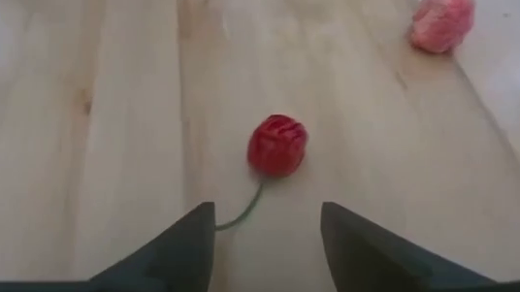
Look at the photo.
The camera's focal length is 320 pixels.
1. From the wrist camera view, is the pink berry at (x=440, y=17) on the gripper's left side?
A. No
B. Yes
A
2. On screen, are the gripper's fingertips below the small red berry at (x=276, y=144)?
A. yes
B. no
A
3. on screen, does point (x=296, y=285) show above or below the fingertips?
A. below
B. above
A
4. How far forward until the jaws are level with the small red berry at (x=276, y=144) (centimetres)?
2.2cm
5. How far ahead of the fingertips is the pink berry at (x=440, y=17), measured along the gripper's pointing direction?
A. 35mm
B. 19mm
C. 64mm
C
